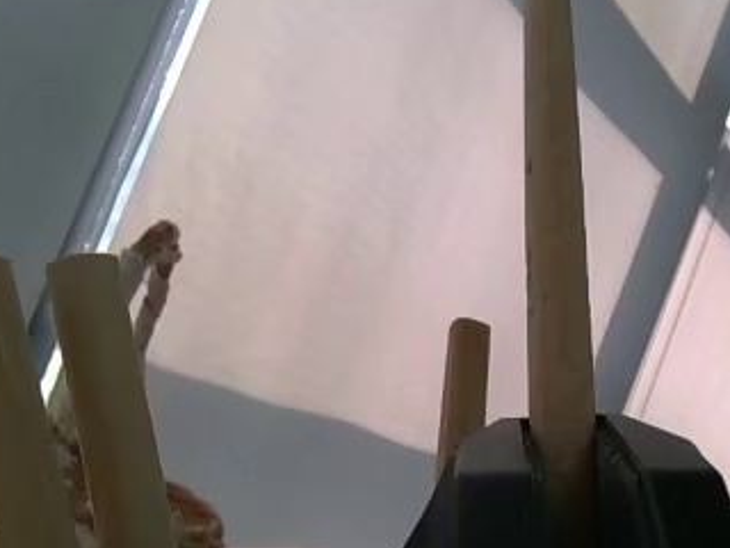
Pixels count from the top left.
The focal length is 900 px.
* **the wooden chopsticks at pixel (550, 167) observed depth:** 10 cm.
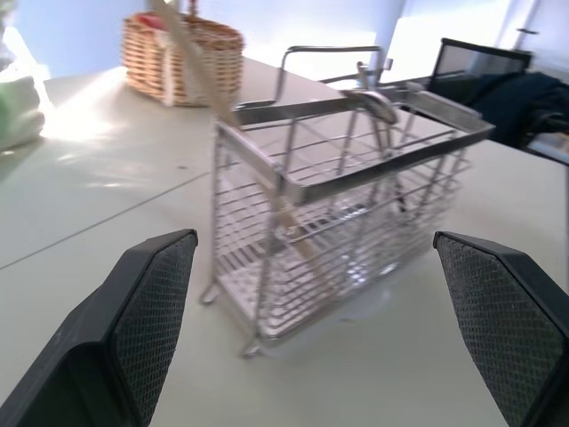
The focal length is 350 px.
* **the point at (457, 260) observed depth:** 9 cm.
